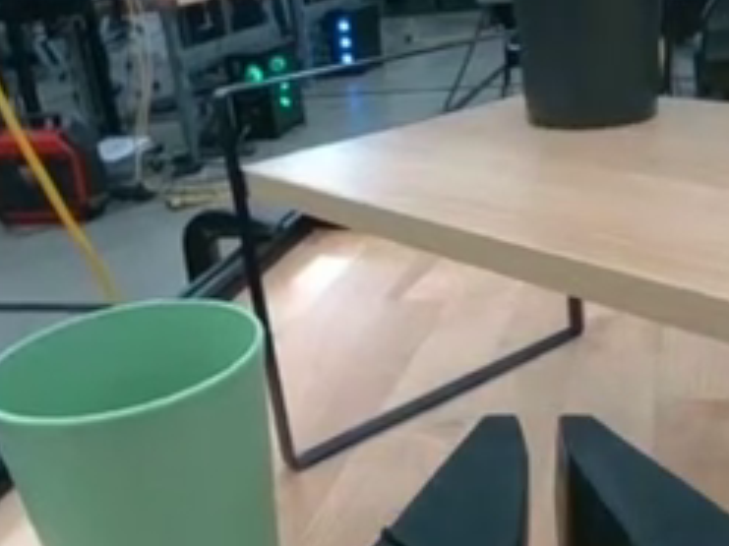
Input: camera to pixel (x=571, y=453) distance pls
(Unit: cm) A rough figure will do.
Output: 9 cm
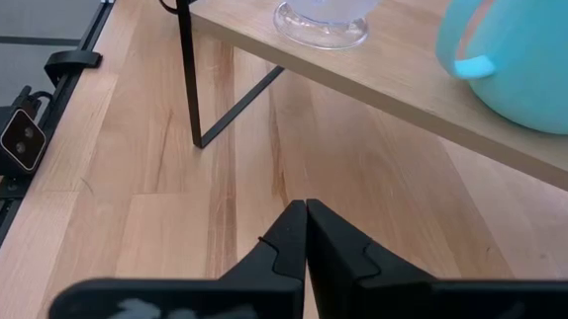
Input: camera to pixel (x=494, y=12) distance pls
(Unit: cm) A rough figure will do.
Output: 16 cm
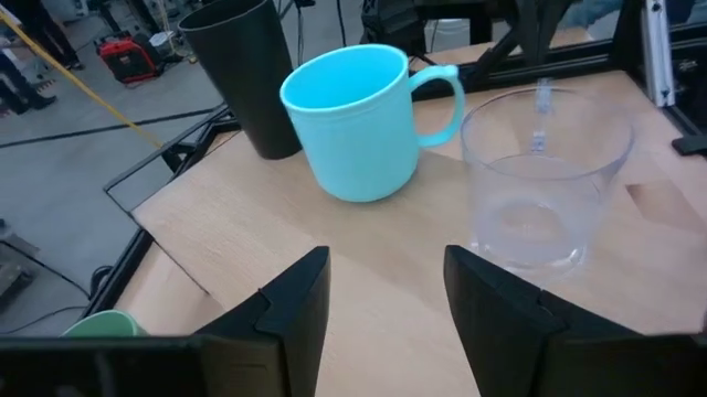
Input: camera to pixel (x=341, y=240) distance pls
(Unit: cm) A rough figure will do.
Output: 25 cm
